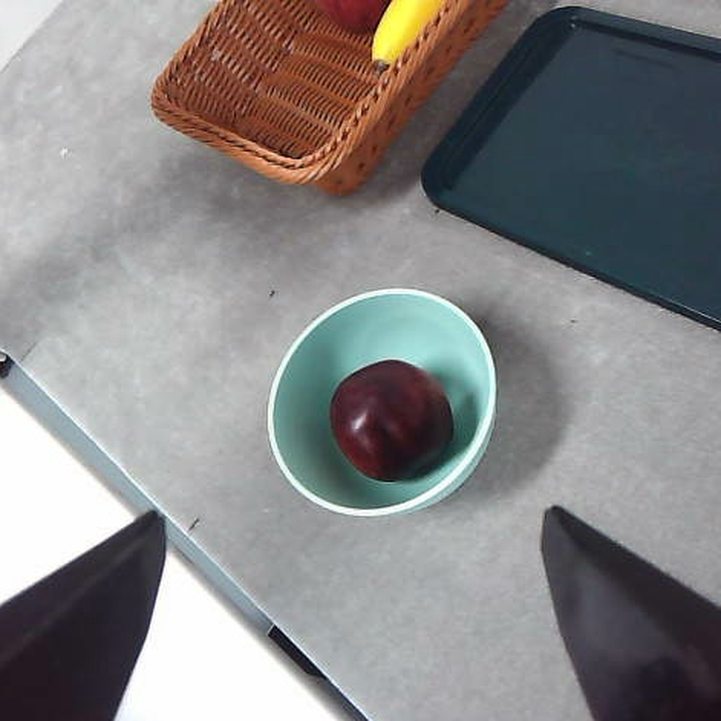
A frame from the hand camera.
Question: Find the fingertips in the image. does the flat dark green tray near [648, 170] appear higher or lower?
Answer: higher

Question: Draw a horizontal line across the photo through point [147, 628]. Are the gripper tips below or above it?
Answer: above

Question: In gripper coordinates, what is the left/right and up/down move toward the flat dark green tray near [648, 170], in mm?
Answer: 165 to the right / 33 up

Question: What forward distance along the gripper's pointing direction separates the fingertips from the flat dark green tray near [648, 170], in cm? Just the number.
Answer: 29.8

